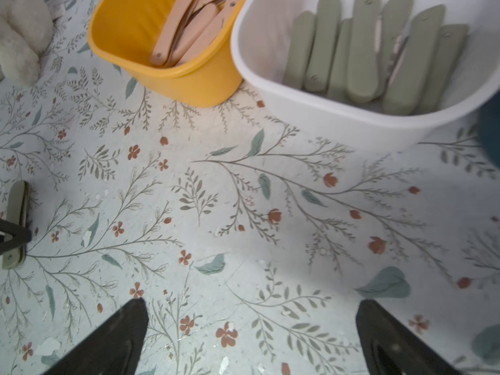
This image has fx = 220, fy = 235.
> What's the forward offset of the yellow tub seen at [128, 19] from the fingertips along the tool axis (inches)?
9.3 inches
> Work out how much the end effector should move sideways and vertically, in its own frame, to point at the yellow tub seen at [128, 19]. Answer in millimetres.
left 142 millimetres, then up 134 millimetres
